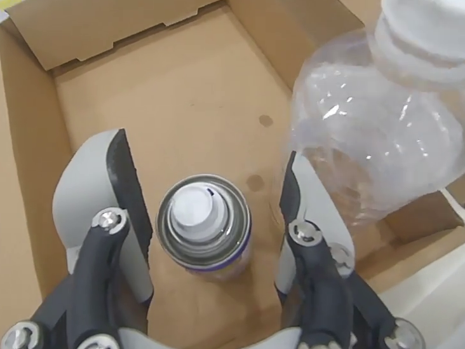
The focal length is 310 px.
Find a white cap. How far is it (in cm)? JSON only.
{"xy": [199, 215], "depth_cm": 11.6}
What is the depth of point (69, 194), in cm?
10.5
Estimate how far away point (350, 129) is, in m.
0.094
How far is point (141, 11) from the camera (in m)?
0.300
